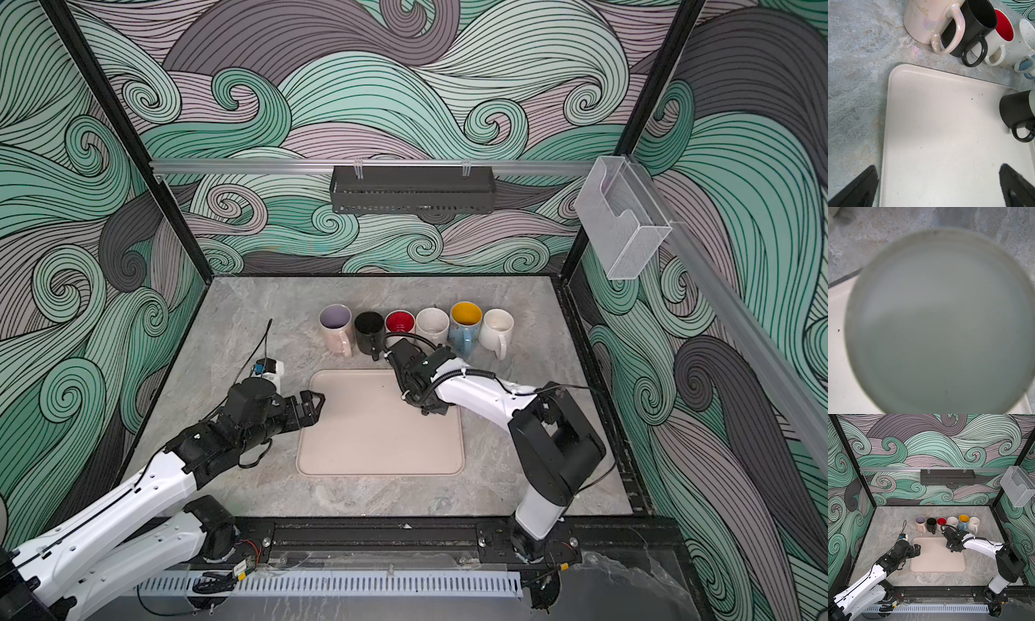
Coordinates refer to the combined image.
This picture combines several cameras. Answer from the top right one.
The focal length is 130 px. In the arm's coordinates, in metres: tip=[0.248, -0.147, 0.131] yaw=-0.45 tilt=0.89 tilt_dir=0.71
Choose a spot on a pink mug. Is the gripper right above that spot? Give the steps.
Pink mug: at (931, 15)
Where the gripper would land: (902, 157)
Gap right in the image: about 0.016 m
Gap up in the image: about 0.208 m
Image right, in the arm's axes = (cos(yaw), sin(yaw)) = (cos(-0.45), sin(-0.45)) = (0.900, -0.435)
Image up, in the arm's axes = (-sin(yaw), cos(yaw)) = (0.435, 0.900)
Move = gap right * image right + gap up * image up = 0.016 * (0.900, -0.435) + 0.208 * (0.435, 0.900) = (0.105, 0.180) m
Goal = tip + move = (0.248, -0.147) + (0.105, 0.180) = (0.353, 0.033) m
Distance to move = sqrt(0.105^2 + 0.180^2) = 0.208 m
Lined up (within 0.02 m)? 0.208 >= 0.02, so no
